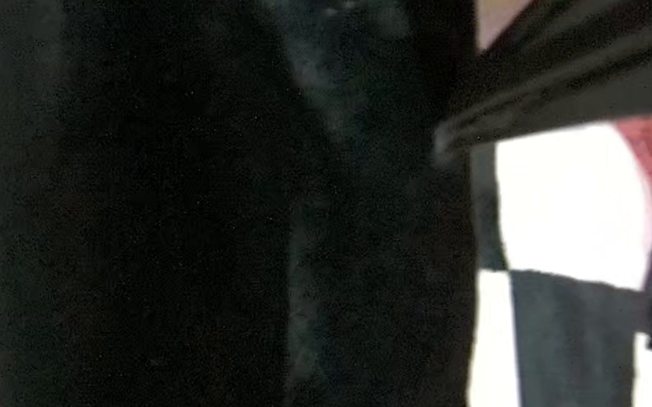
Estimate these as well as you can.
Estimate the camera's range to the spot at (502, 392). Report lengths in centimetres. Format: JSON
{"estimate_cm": 20.0}
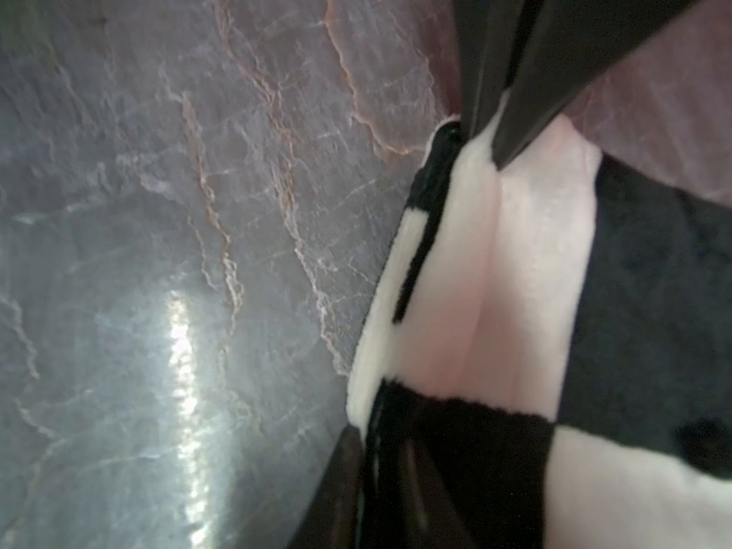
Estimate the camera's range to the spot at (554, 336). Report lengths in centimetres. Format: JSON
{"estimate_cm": 11.4}
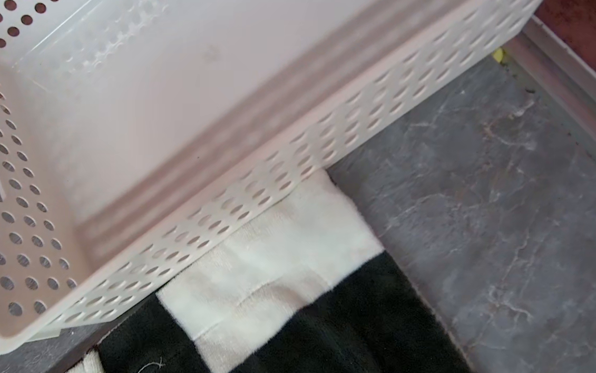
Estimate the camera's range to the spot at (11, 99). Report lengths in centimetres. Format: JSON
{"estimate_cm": 26.5}
